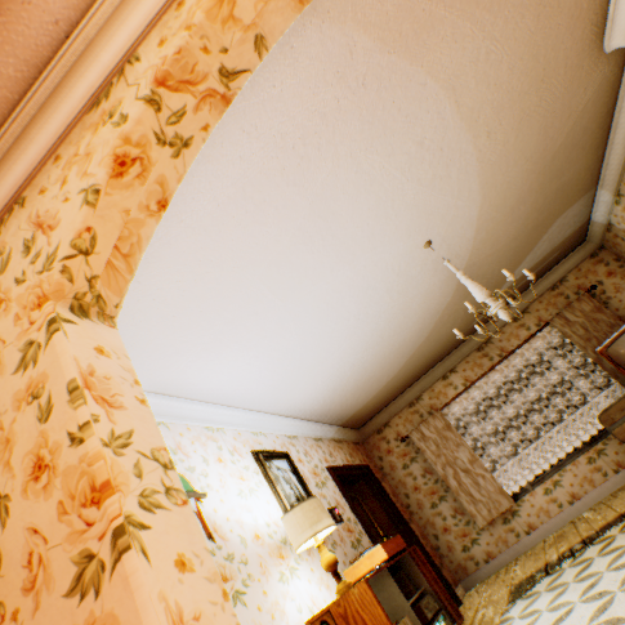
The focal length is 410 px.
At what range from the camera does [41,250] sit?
1.68 metres

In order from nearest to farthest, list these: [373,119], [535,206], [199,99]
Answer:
[199,99] → [373,119] → [535,206]

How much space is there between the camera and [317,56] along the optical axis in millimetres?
2458

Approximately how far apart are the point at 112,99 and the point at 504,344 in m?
7.14

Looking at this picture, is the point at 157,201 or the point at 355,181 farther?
the point at 355,181

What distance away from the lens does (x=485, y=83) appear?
331 centimetres

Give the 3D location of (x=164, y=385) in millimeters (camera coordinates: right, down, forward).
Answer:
(-1359, 690, 3759)

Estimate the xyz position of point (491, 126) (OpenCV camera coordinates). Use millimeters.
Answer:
(1559, -1591, 3717)

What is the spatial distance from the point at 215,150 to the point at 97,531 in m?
2.09

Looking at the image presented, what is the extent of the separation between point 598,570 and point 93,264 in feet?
14.0

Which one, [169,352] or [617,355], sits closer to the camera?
[169,352]

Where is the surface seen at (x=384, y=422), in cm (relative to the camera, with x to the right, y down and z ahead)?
(140, 215, 782)

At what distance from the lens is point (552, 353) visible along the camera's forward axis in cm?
697

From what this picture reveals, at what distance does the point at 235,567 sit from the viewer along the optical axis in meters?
3.05

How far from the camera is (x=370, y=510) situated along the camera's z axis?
654 centimetres

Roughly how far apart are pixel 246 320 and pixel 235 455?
1512mm

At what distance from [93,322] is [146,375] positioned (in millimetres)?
2016

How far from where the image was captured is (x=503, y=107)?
143 inches

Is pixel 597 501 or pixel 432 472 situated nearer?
pixel 597 501

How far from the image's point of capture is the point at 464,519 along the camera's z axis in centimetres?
669

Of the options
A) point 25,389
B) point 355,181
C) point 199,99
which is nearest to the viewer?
point 25,389

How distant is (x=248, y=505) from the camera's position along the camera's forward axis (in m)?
3.74

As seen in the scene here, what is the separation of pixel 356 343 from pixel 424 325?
136cm
